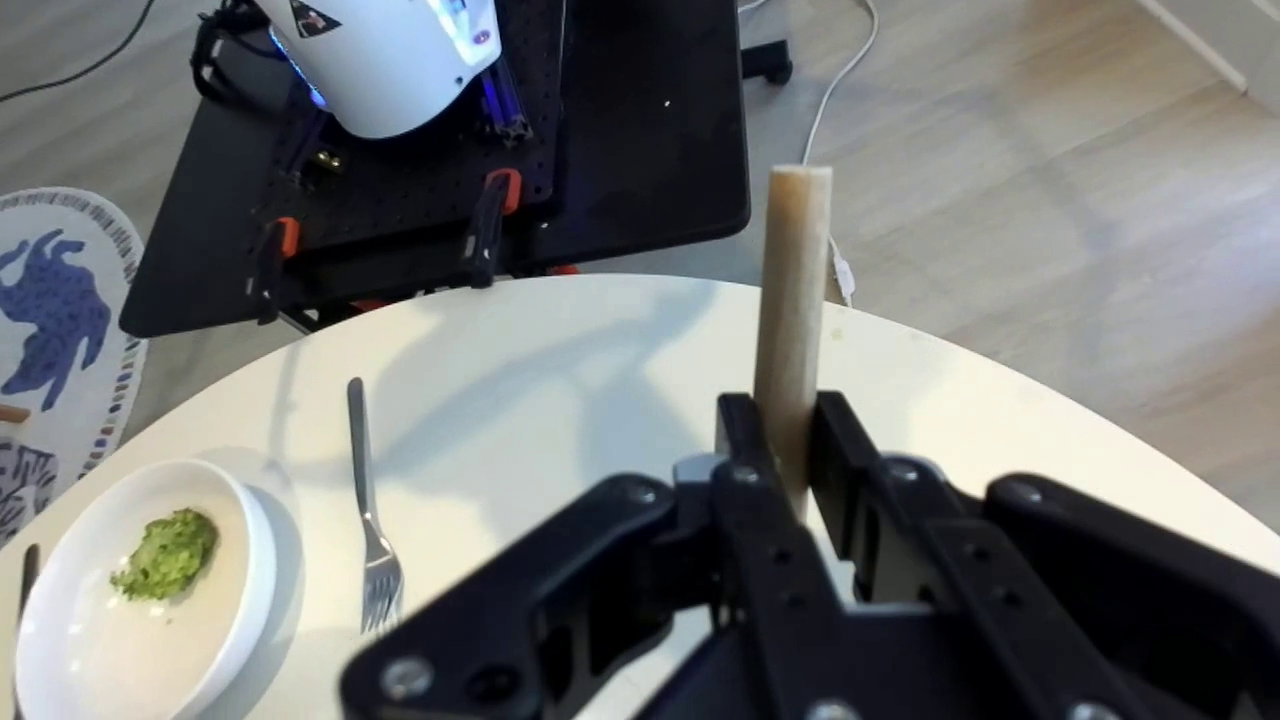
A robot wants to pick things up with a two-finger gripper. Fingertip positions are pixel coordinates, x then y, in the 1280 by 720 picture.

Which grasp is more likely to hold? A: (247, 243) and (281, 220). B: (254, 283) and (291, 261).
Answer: B

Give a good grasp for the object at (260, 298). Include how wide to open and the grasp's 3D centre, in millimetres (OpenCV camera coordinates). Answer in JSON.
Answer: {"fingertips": [[247, 263], [301, 231]], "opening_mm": 55, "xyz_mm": [-325, -99, 642]}

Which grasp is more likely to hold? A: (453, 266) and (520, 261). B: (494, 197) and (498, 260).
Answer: A

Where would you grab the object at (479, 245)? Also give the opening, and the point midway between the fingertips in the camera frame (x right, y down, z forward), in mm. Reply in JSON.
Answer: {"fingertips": [[467, 217], [527, 239]], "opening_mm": 65, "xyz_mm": [-116, -104, 570]}

